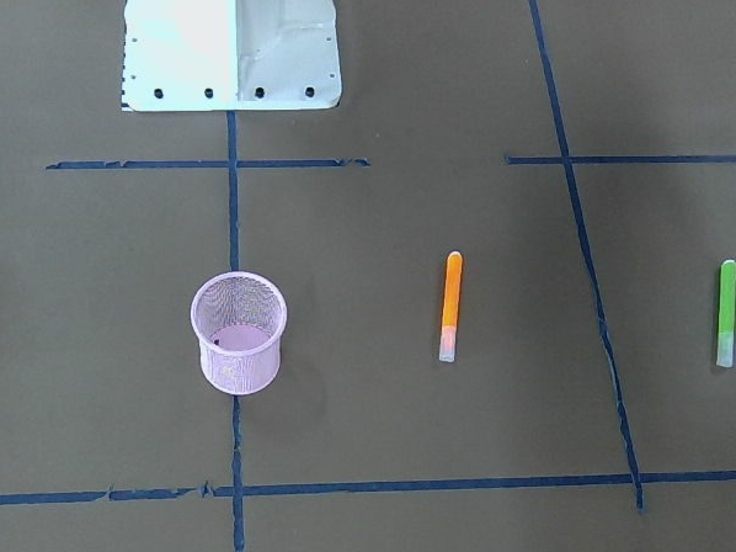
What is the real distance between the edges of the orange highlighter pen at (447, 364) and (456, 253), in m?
0.132
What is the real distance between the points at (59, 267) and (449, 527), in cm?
49.7
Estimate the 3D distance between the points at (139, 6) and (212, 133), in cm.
18.5
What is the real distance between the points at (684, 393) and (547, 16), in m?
0.547
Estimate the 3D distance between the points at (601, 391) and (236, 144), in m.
0.502
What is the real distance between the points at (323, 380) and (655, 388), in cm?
35.2
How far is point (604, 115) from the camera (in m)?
1.058
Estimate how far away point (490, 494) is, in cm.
84.5
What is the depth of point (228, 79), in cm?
100.5
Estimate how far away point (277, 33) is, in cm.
104.8
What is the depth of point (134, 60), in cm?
104.2
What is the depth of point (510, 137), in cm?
102.7
